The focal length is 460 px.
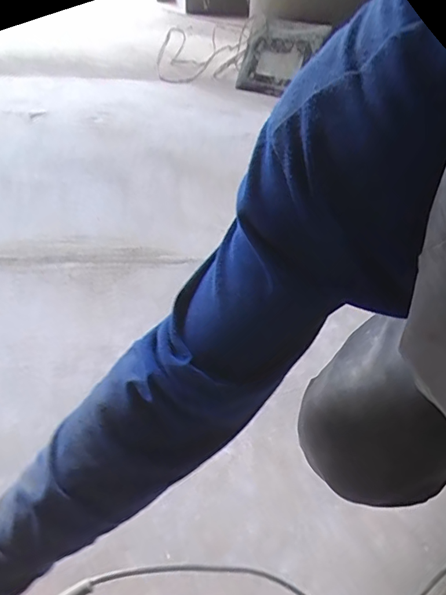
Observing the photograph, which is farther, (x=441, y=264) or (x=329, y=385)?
(x=329, y=385)

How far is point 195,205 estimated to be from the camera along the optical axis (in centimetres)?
111.0

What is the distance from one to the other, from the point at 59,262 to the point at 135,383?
2.078ft

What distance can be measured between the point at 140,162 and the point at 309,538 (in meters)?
0.971

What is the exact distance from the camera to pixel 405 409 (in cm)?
38.1

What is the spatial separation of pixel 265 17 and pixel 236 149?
598 mm

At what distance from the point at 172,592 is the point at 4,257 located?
67.4 centimetres

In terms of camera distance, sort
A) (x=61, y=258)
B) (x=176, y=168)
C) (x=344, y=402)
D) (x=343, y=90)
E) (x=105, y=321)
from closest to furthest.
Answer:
(x=343, y=90)
(x=344, y=402)
(x=105, y=321)
(x=61, y=258)
(x=176, y=168)

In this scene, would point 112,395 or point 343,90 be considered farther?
point 112,395

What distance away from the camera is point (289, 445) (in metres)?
0.609

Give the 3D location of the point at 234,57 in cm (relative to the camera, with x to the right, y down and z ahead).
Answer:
(4.6, -93.0, 178.0)

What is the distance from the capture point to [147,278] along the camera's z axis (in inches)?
34.18

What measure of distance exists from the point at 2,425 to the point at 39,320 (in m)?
0.194

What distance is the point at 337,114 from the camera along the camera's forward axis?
22.7 cm

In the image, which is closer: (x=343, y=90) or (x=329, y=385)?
(x=343, y=90)

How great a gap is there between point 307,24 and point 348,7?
6.17 inches

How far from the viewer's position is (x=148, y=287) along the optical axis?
85.6 centimetres

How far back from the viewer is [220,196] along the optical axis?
1167 millimetres

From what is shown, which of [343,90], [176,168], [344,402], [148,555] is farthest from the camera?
[176,168]

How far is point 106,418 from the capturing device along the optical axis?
0.332 m

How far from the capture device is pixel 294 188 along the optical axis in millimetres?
248

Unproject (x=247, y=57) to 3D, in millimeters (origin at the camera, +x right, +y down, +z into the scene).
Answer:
(87, -846, 1620)

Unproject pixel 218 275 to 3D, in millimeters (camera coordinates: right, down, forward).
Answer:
(-3, -15, 302)
